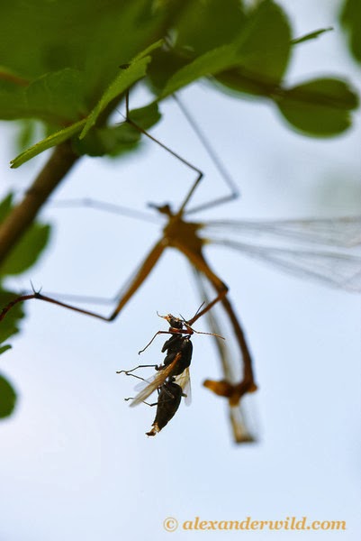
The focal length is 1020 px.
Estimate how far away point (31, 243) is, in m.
0.117
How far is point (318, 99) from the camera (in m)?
0.118
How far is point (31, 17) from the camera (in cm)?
10.4
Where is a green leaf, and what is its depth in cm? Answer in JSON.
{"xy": [121, 84], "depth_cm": 8.1}
